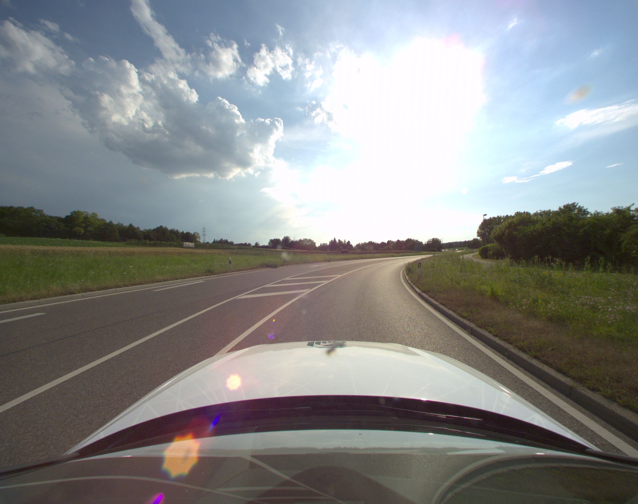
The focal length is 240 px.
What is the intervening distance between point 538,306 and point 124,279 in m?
14.4

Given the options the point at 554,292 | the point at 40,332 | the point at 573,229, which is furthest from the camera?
the point at 573,229

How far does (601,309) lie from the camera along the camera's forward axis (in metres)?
4.09

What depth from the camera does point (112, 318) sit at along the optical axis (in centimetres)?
536

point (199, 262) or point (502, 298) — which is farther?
point (199, 262)

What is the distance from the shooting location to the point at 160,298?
780 cm

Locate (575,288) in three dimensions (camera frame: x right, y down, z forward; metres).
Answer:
(6.33, 0.94, 6.01)

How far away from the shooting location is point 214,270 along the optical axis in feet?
47.9

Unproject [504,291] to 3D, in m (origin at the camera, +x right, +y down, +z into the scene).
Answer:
(4.75, 1.05, 6.25)

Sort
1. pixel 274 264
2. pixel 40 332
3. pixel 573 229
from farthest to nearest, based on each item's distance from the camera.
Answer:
pixel 274 264 → pixel 573 229 → pixel 40 332

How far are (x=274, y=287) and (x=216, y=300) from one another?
3190 millimetres

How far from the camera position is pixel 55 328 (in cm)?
470

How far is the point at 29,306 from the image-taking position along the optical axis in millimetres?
6440

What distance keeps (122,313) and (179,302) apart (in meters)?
1.40

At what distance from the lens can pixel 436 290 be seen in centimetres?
788

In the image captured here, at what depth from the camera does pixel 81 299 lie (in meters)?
7.44

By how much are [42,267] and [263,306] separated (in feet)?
35.2

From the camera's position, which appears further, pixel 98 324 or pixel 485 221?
pixel 485 221

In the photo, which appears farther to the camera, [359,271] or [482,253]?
[482,253]

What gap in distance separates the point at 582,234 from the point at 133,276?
24114mm

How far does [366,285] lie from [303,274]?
648 cm

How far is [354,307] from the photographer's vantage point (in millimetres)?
6542

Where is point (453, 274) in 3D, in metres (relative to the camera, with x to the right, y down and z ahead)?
(5.54, 0.99, 10.20)
